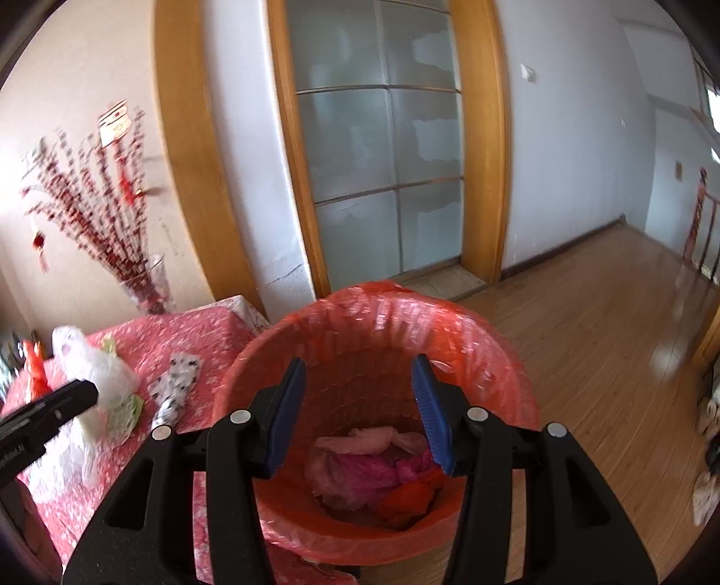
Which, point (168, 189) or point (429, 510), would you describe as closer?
point (429, 510)

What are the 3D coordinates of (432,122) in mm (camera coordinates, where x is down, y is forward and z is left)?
(-861, 1183, -371)

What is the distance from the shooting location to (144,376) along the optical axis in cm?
25.6

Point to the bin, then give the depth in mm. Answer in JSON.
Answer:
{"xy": [509, 360], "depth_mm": 220}

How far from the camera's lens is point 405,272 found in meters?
1.587

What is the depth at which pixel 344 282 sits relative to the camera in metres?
1.457

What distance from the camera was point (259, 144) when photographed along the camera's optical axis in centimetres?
71.8

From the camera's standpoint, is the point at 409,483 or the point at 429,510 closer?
the point at 429,510

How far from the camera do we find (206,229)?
0.761 m

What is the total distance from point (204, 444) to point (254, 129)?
0.866 metres

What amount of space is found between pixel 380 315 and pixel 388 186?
1106 millimetres

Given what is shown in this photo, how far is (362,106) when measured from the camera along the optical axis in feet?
3.403

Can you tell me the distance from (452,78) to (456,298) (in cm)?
121.0

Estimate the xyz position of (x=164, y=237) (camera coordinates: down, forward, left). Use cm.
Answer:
(-17.8, 72.6, 63.1)

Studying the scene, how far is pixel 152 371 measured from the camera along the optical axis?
0.264 metres

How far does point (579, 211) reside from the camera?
1588 millimetres

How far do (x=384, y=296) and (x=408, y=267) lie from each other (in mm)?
1286

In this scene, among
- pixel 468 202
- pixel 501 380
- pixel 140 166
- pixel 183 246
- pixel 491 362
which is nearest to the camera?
pixel 501 380
